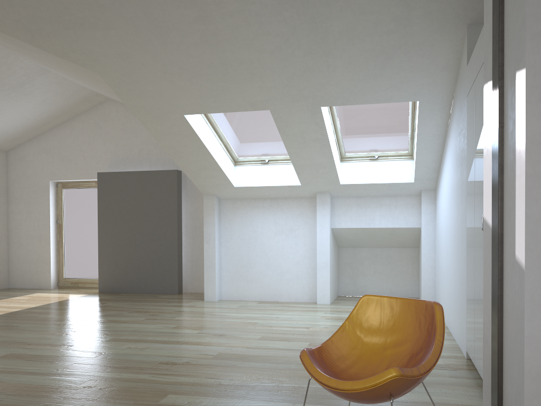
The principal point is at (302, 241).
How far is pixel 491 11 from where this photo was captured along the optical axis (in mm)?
2131

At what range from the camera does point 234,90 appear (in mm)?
5017

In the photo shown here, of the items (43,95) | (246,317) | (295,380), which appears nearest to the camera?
(295,380)

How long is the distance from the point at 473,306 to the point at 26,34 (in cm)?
473

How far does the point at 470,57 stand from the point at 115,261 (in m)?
7.06

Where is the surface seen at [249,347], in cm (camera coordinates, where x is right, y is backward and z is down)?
(-51, -447, 101)

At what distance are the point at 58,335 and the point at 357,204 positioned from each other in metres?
4.40

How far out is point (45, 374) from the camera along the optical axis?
3.63 m

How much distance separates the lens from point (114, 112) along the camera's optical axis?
354 inches

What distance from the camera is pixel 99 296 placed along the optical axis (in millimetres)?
8232

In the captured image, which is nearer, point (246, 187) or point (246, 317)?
point (246, 317)

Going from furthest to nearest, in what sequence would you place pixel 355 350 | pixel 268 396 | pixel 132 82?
pixel 132 82 > pixel 268 396 > pixel 355 350

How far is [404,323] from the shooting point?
2.65 meters

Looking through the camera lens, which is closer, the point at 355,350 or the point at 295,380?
the point at 355,350

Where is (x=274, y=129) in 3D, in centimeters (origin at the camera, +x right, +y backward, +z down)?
(-39, -636, -152)

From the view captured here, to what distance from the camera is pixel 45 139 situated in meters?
9.31

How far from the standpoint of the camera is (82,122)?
9128 mm

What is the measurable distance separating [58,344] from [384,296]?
3.50 meters

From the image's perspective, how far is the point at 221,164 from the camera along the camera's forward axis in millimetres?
6670

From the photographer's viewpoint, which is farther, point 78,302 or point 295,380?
point 78,302

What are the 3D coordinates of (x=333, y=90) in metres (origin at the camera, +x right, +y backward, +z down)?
(0.32, -4.91, -1.58)

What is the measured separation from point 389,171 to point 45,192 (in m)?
6.87

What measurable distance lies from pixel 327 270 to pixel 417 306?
4.58m
